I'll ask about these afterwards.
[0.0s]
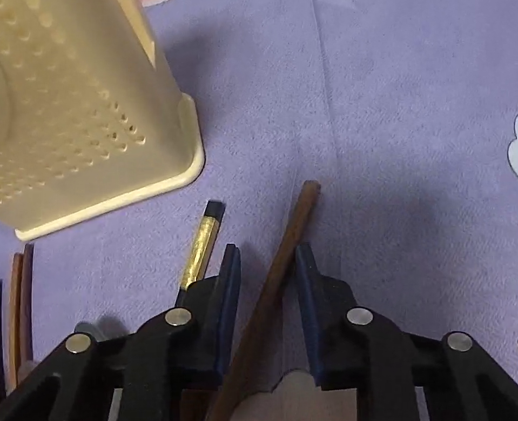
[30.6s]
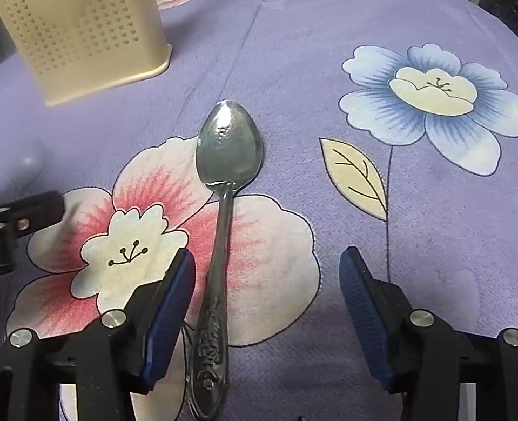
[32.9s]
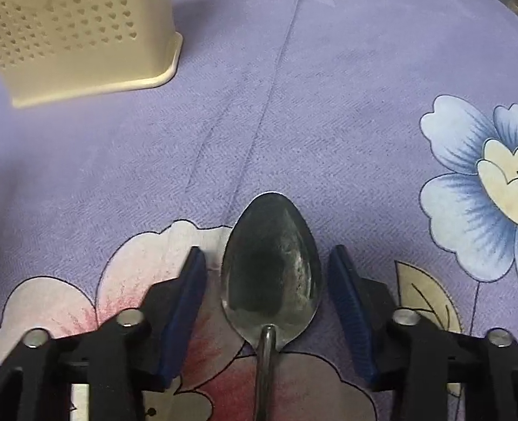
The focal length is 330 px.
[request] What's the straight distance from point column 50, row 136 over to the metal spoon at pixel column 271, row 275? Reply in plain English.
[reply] Straight-line distance, point column 50, row 136 to the metal spoon at pixel column 271, row 275: 15.9 cm.
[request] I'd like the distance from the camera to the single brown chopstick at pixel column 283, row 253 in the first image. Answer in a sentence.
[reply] From the lens, the single brown chopstick at pixel column 283, row 253 in the first image is about 13.0 cm away.
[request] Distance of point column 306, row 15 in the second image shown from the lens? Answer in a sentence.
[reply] Point column 306, row 15 in the second image shown sits 29.6 cm from the camera.
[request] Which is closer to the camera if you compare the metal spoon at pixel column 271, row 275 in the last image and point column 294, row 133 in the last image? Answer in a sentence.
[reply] Out of the metal spoon at pixel column 271, row 275 in the last image and point column 294, row 133 in the last image, closest to the camera is the metal spoon at pixel column 271, row 275 in the last image.
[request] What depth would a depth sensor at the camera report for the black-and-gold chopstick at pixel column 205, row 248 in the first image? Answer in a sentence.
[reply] The black-and-gold chopstick at pixel column 205, row 248 in the first image is at a depth of 13.9 cm.
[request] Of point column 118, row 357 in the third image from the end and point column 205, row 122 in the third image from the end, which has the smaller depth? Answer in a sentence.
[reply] Comparing point column 118, row 357 in the third image from the end and point column 205, row 122 in the third image from the end, the smaller distance from the camera belongs to point column 118, row 357 in the third image from the end.
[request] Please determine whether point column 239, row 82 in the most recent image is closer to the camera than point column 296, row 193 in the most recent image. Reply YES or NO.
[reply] NO
